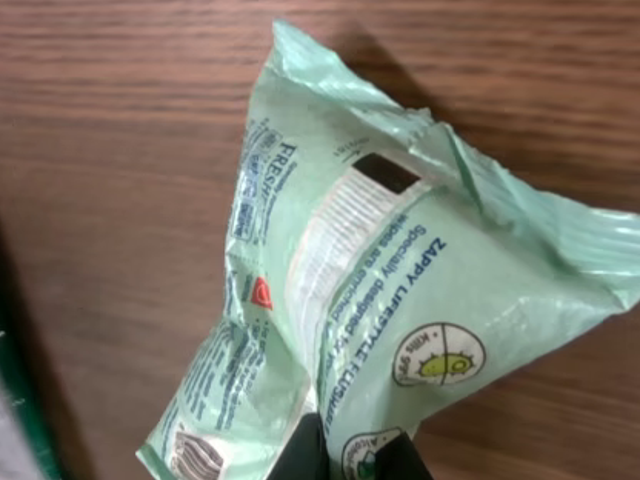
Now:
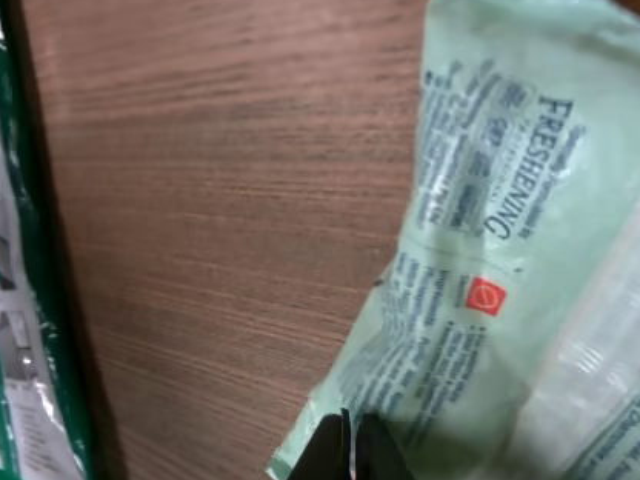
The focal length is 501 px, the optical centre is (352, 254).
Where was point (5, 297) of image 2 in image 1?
out of view
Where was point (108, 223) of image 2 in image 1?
[63, 231]
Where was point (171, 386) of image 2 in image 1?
[148, 394]
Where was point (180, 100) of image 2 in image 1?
[160, 114]
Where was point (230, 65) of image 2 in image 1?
[225, 86]
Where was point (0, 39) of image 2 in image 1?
out of view
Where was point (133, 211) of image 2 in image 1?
[97, 222]
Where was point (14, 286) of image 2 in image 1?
out of view
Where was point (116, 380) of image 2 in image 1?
[77, 386]
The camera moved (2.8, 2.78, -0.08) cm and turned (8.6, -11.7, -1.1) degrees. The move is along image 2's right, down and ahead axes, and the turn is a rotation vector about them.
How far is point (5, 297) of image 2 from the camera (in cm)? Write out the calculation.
In image 1: out of view, so can't triangulate
Depth by eye ≈ 20.7 cm
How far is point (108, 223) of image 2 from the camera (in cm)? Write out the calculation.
In image 1: (63, 231)
Lens distortion: small
Corrected for the turn = (63, 231) rotated by (-8.6, 11.7, 1.1) degrees = (186, 301)
Parallax in x = 186 − 108 = 78 px
Pixels from centre = 186 − 352 = -166 px
Depth = (focal length × move right − pixels from centre × move ahead) ÷ parallax = (501 × 2.8 − (-166) × (-0.08)) ÷ 78 = (1402.8 − 13.28) ÷ 78 = 1389.52 ÷ 78 = 17.8 cm
